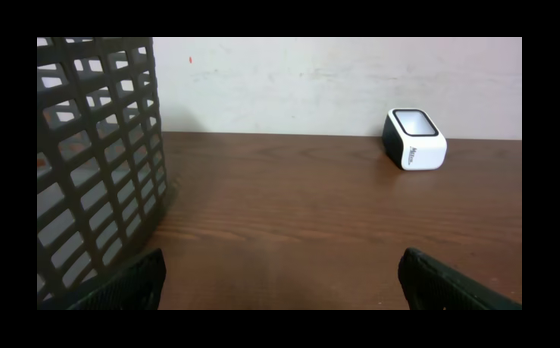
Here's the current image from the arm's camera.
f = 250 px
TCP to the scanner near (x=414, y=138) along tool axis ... 35.3 cm
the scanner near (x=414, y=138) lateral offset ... right: 23.9 cm
